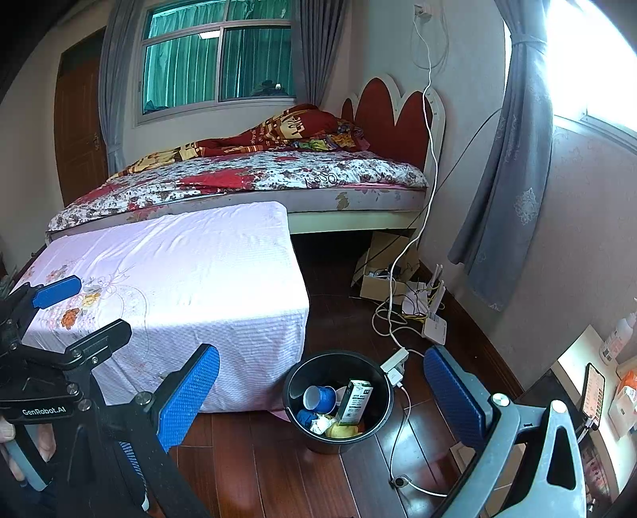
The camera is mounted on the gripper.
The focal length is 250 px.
From where the camera stands, is the blue cup located at (x=319, y=399) or the spot at (x=505, y=324) closer?
[a] the blue cup located at (x=319, y=399) [b] the spot at (x=505, y=324)
a
How far from the green-and-white carton located at (x=355, y=401) is the blue cup located at (x=319, y=399)?
[a] 93 mm [b] 190 mm
a
What's the camera's distance to the power strip located at (x=394, y=361)?
[a] 2264 mm [b] 1307 mm [c] 3921 mm [d] 755 mm
d
What distance is the spot at (x=508, y=150) from the camera at?
[a] 480 mm [b] 979 mm
a
Say which is nearer to the lens: the black trash bin located at (x=382, y=403) or the cardboard box located at (x=382, y=283).
[a] the cardboard box [b] the black trash bin
b
what depth is the router located at (x=434, y=329) at
[a] 6061 mm [b] 1709 mm [c] 3218 mm [d] 907 mm
d
How far from the camera would you say the flowered bed located at (x=247, y=175) is?
[a] 864 mm [b] 129 mm [c] 244 mm [d] 459 mm
a
Give me the range from the camera to the green-and-white carton located at (x=355, y=401).
[a] 972 mm [b] 532 mm
b
